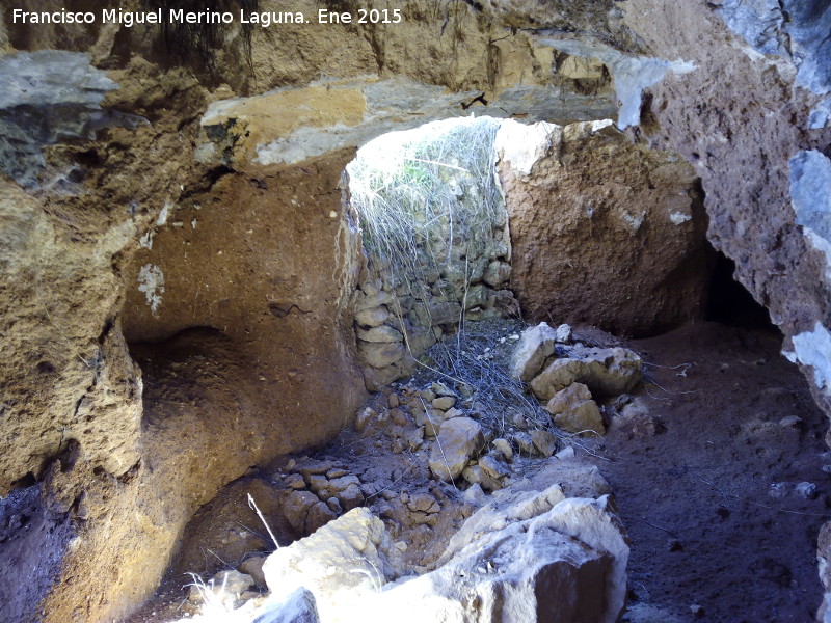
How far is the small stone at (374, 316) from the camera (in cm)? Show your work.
Edges: (356, 321), (389, 313)
Actual size ≈ 18.4 cm
Size in pixels = √((389 − 356)² + (321 − 313)²) = 34 px
Focal length ≈ 670 px
Distance from the camera = focal length × actual size / size in pixels = 670 × 18.4 / 34 = 362.6 cm
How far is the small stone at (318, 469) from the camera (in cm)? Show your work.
Edges: (298, 469), (334, 465)
Actual size ≈ 16.1 cm
Size in pixels = √((334 − 298)² + (469 − 465)²) = 36 px
Distance from the camera = focal length × actual size / size in pixels = 670 × 16.1 / 36 = 299.6 cm
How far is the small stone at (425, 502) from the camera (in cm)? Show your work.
Edges: (407, 504), (440, 506)
Actual size ≈ 13.9 cm
Size in pixels = √((440 − 407)² + (506 − 504)²) = 33 px
Distance from the camera = focal length × actual size / size in pixels = 670 × 13.9 / 33 = 282.2 cm
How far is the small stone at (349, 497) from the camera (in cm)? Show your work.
Edges: (339, 502), (362, 492)
Actual size ≈ 10.2 cm
Size in pixels = √((362 − 339)² + (502 − 492)²) = 25 px
Distance from the camera = focal length × actual size / size in pixels = 670 × 10.2 / 25 = 273.4 cm
